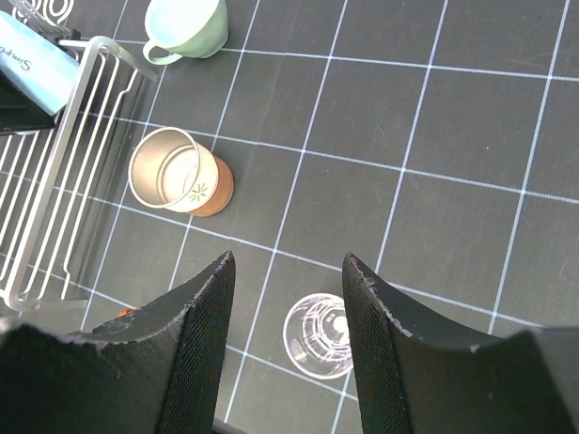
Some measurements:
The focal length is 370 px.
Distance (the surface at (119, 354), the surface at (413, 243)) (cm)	32.0
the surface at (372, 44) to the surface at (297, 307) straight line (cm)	28.2
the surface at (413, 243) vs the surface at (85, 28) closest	surface at (413, 243)
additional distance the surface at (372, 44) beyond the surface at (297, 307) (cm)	9.2
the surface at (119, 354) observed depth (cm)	5.0
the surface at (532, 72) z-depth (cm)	32.9
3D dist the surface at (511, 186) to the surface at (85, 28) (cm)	59.0
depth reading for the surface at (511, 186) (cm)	32.0
